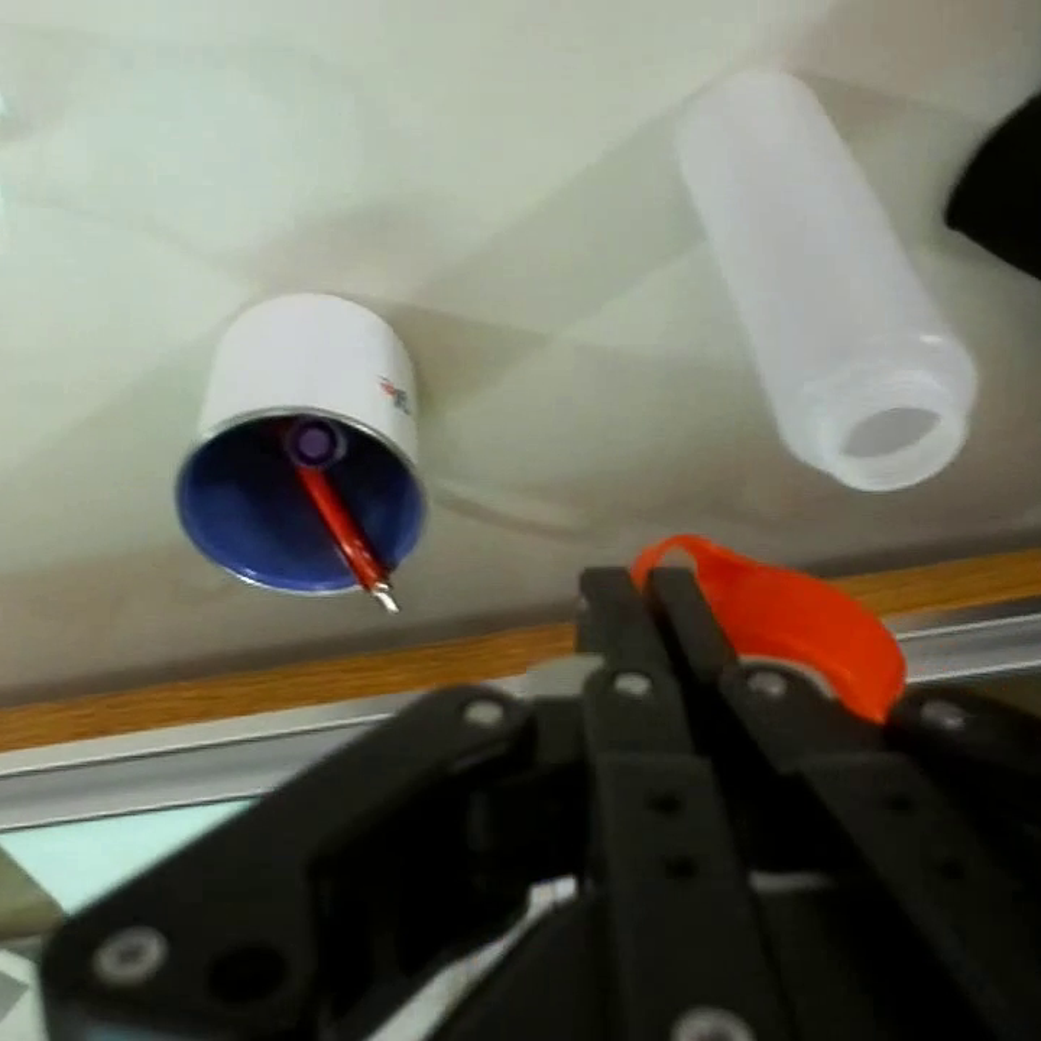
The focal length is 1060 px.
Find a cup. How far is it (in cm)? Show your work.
Location: (314, 366)
Endpoints: (272, 589), (362, 308)
Apparent size = √((362 − 272)² + (589 − 308)²) = 295 px
True size ≈ 11.9 cm
Depth = focal length × true size / apparent size = 1060 × 11.9 / 295 = 42.8 cm
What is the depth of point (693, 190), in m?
0.376
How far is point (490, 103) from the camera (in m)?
0.390
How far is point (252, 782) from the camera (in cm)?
45.6
